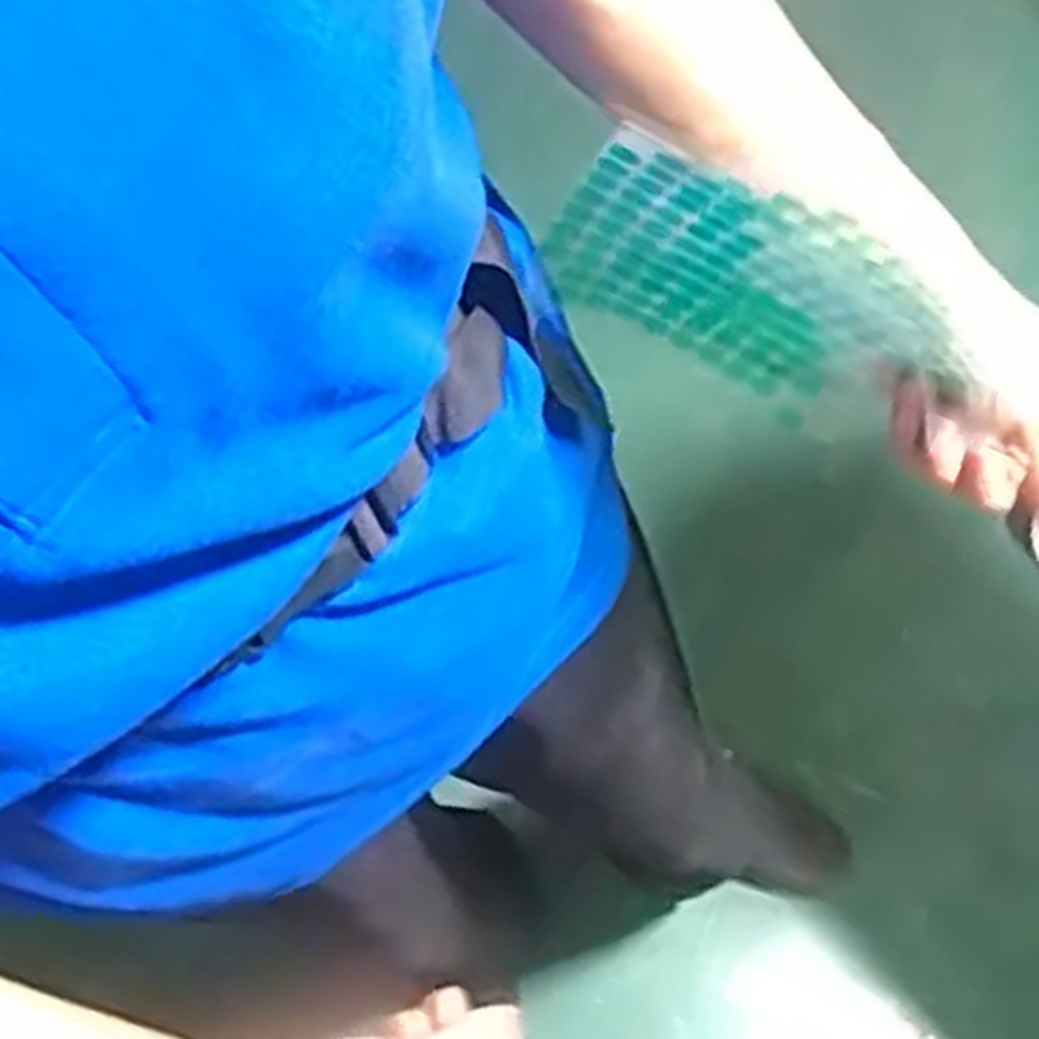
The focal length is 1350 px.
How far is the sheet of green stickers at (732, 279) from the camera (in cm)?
49.3
